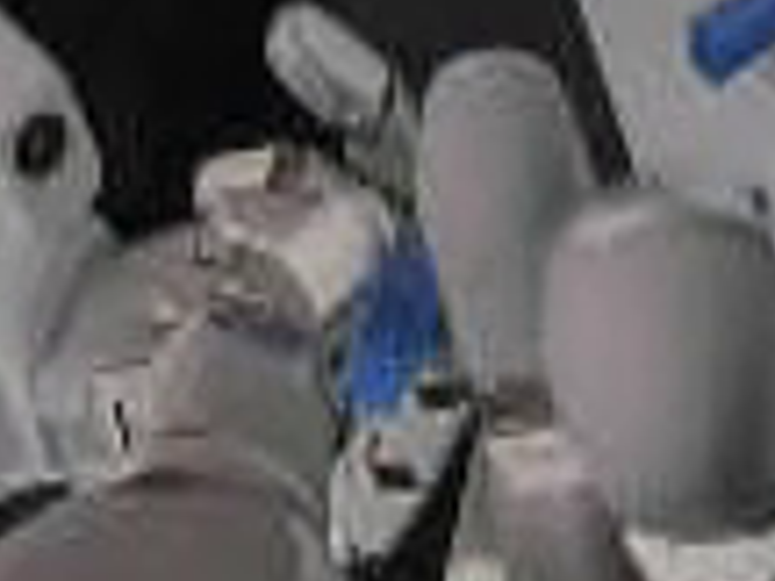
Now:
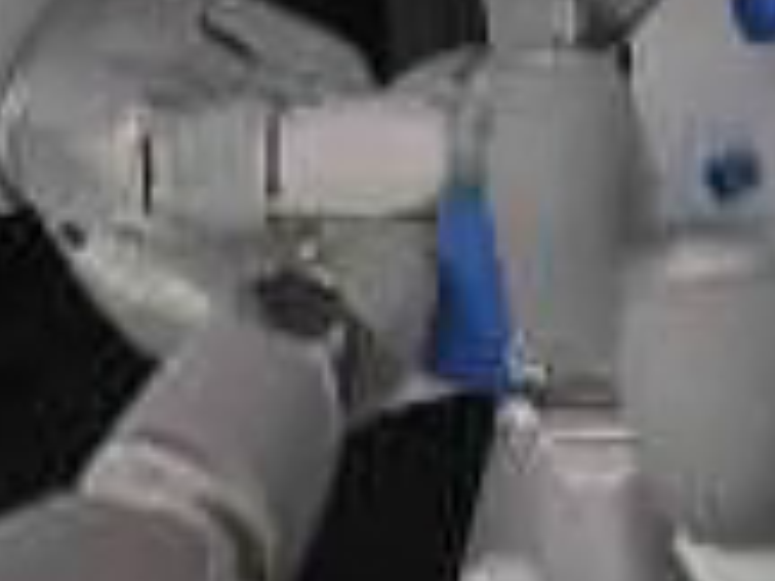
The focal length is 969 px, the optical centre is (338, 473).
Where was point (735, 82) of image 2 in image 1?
[716, 132]
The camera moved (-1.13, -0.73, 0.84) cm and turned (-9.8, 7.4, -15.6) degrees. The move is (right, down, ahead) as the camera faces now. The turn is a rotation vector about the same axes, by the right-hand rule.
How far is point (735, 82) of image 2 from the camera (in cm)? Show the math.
Same point in image 1: (716, 132)
Lens distortion: too large to triangulate
Depth by eye ≈ 28.3 cm
